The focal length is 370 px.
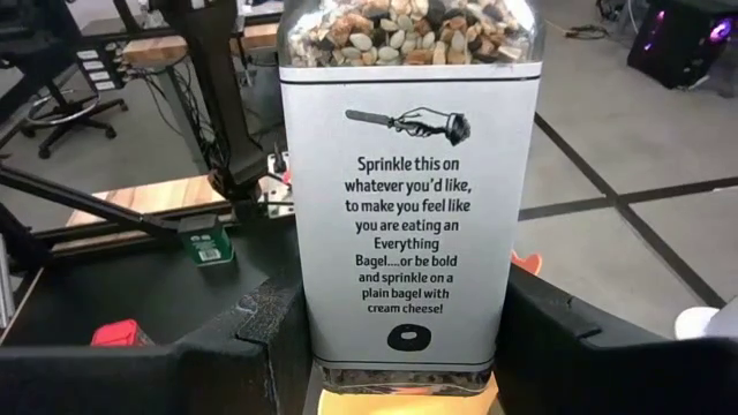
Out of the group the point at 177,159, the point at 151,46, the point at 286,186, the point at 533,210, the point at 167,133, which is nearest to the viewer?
the point at 286,186

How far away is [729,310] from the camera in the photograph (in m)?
1.196

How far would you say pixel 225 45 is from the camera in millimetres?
449

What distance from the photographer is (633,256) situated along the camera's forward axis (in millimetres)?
1583

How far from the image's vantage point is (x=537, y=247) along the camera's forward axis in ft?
5.418

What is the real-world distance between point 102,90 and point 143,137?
1106 millimetres

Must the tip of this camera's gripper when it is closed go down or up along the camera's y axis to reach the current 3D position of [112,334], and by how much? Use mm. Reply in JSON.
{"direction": "down", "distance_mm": 135}

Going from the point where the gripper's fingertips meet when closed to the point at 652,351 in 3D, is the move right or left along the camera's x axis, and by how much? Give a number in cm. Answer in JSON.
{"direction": "right", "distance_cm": 2.5}

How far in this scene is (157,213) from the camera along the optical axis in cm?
69.0

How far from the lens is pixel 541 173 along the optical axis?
2.039m

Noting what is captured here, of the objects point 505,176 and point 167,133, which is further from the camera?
point 167,133

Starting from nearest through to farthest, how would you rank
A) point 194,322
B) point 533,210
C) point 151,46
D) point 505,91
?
point 505,91 < point 194,322 < point 151,46 < point 533,210

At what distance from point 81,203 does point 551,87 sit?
299.0cm

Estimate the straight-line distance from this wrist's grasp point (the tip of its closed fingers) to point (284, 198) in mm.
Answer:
589

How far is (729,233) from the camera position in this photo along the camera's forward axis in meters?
1.649

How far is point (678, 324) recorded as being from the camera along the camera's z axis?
1325 millimetres

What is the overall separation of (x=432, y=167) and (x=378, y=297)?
1.25 inches

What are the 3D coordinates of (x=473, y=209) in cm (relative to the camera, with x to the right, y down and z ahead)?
(2.1, 0.1, 7.3)

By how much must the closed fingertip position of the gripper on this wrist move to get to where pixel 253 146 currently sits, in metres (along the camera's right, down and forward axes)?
(-0.183, -0.106, 0.462)

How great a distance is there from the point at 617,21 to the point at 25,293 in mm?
4391

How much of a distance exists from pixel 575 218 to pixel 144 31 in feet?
6.717

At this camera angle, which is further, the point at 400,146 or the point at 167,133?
the point at 167,133

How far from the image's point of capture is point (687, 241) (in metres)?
1.627

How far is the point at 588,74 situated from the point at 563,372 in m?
3.456

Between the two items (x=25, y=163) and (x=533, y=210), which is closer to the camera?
(x=533, y=210)

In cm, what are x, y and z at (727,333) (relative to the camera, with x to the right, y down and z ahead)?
(115.9, 41.6, 119.3)

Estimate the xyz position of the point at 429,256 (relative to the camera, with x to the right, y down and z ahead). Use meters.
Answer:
(0.013, 0.011, 0.078)
